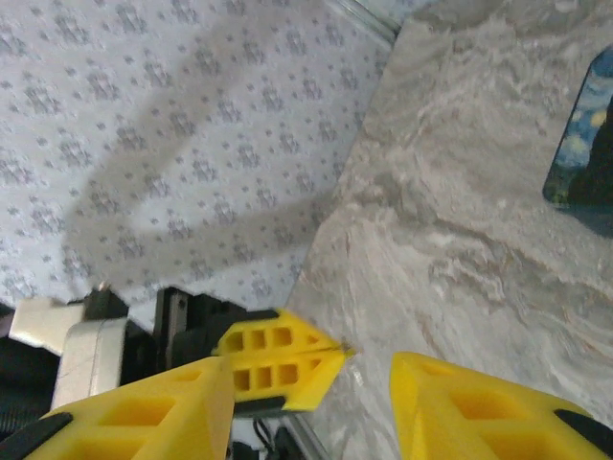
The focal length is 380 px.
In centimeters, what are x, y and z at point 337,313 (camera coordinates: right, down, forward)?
(4.4, 12.8, 56.9)

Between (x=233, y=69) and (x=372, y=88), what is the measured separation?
0.950 feet

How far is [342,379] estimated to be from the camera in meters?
0.510

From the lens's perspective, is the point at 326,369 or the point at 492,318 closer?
the point at 326,369

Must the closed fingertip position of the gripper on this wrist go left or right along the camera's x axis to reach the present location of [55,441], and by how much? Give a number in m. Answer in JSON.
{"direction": "left", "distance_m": 0.040}

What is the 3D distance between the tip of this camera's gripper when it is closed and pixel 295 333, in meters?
0.113

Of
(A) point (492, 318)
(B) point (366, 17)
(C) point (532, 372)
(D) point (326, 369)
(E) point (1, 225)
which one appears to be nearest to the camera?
(D) point (326, 369)

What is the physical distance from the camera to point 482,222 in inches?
16.01

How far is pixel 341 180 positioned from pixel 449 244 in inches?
11.97

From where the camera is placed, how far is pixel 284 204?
0.742 metres

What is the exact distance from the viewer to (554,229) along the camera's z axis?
338 millimetres

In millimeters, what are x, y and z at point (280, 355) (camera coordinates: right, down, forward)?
(-15, 66, 198)

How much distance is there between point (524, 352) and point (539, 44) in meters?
0.340

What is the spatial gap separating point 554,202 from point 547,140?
0.140 meters

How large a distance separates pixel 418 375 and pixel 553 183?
0.857 ft

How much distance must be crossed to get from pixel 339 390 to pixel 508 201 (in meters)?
0.320

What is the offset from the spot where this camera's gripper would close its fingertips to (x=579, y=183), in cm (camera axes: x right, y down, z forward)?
(18.9, -6.8, 16.5)

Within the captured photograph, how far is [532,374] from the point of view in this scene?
311 mm

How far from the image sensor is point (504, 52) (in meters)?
0.464

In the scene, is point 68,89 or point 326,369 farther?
point 68,89

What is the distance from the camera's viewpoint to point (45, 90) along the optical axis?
553 millimetres

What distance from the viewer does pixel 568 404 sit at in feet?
0.214

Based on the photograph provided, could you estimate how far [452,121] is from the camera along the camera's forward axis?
1.638ft

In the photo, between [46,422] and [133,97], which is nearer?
[46,422]

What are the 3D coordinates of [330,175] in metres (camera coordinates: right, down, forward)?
(0.046, -0.110, 0.772)

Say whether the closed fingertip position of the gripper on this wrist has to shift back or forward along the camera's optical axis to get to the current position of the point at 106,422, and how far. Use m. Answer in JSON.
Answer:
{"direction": "back", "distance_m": 0.030}

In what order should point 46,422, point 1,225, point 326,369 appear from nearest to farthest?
point 46,422, point 326,369, point 1,225
